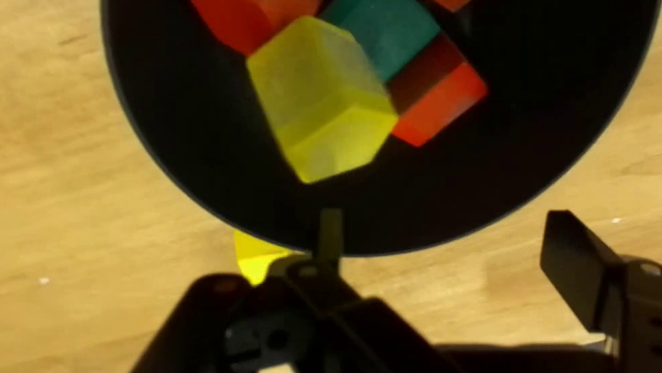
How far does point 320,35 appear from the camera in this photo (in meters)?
0.156

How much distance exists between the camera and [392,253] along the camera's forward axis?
0.209 metres

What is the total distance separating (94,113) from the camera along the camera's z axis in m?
0.232

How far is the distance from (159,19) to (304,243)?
3.85 inches

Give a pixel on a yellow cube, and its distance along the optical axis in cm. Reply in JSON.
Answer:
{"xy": [322, 101], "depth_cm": 14.5}

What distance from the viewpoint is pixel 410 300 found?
1.113 ft

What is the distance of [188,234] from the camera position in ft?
0.929

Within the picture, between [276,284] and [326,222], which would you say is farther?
[326,222]

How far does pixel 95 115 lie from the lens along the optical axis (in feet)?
0.761

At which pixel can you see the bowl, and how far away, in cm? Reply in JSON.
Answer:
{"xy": [555, 105], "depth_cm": 19.4}

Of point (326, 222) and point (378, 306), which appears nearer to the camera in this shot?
point (378, 306)

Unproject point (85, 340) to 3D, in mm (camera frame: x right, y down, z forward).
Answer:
(-162, 102, 336)

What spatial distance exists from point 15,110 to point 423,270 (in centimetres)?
23.6

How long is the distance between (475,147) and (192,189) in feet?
0.399

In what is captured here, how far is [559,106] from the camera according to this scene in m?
0.192

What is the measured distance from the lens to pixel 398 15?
180mm

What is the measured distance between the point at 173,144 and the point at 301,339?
9.1 centimetres

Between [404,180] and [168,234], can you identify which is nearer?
[404,180]

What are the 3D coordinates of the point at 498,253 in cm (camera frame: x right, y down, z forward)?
(10.9, 4.4, 31.5)
